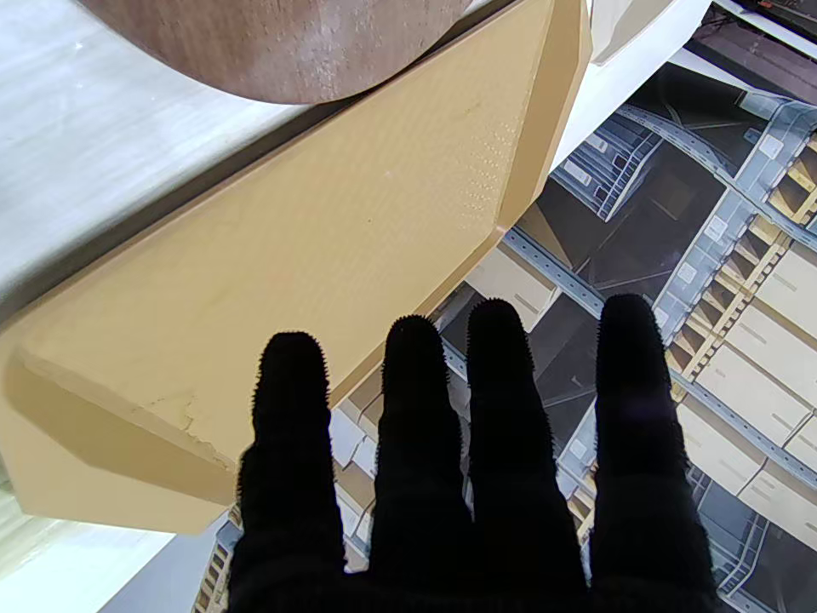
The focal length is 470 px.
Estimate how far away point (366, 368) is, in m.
0.438
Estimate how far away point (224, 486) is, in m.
0.306
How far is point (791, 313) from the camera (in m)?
0.676
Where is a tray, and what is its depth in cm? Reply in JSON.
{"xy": [267, 280], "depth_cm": 23.9}
